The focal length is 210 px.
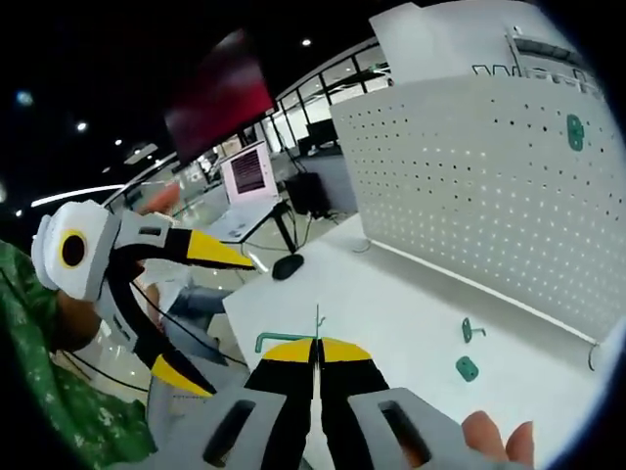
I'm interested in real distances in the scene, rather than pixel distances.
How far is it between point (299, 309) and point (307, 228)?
84.14 inches

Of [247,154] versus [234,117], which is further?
[247,154]

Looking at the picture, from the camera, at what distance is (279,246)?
7.951ft

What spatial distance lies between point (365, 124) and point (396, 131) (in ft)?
0.24

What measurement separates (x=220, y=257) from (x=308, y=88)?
5.27m

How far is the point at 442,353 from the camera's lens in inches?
9.74

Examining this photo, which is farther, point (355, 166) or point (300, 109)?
point (300, 109)

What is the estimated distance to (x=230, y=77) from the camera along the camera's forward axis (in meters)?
0.45

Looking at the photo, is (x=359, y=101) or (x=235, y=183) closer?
(x=359, y=101)

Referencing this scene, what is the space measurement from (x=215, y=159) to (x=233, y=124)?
193.80 inches

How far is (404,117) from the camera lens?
27.6cm

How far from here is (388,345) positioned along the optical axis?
0.30m

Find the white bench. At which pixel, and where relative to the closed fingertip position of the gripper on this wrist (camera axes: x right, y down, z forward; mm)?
[391,304], offset (135, 65, 244)

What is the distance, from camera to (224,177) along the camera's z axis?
0.88 metres

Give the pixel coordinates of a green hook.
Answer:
(280, 336)

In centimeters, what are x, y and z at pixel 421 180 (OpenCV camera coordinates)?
(18.8, -11.1, 32.6)

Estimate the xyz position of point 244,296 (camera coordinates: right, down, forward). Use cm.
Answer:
(-20.0, 14.8, 53.4)

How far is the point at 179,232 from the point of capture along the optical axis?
0.419 ft

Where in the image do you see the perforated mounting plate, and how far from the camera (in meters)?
(490, 186), 0.215 meters

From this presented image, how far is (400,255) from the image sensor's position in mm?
477
